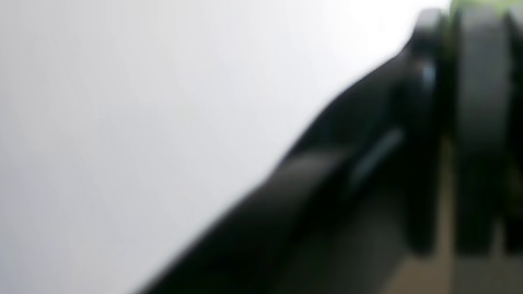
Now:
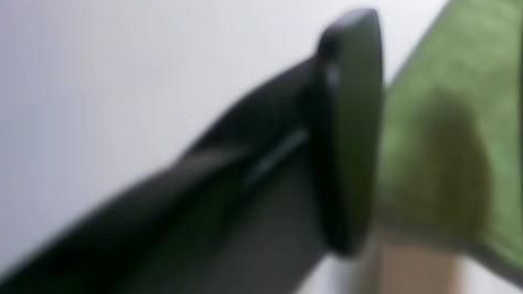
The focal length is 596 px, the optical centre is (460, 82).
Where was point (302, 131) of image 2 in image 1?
on the gripper
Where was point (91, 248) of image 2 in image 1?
on the gripper
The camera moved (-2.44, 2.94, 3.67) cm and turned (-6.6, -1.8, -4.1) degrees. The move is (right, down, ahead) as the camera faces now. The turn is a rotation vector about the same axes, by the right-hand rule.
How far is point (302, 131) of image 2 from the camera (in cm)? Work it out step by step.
In image 1: it moves with the camera, so can't triangulate
Depth by eye ≈ 8.3 cm
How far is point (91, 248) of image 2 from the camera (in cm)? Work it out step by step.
In image 1: it moves with the camera, so can't triangulate
Depth by eye ≈ 5.7 cm
